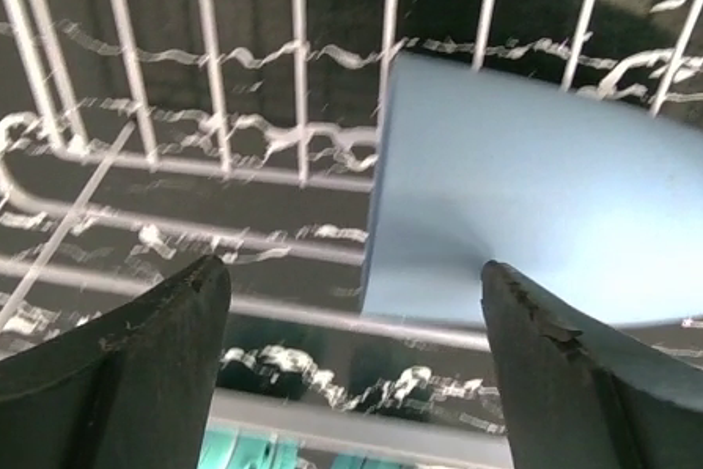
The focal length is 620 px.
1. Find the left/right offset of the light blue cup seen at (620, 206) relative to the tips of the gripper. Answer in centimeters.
6.6 cm to the right
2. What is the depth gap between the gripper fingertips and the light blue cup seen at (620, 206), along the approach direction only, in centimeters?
1.7 cm
